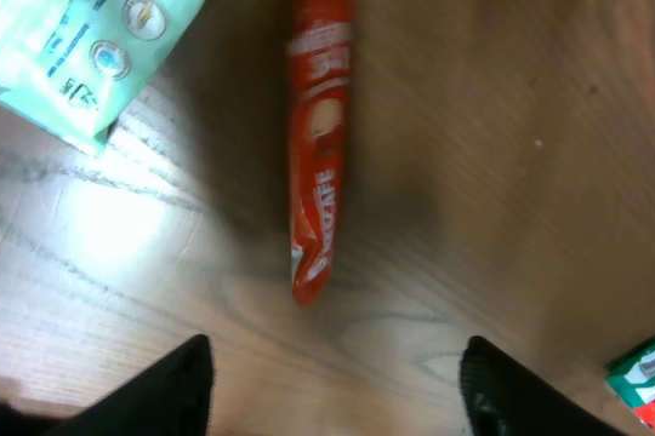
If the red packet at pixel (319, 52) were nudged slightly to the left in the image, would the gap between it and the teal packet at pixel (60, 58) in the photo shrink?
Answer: Yes
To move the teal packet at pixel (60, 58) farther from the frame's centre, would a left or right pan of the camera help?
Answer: Right
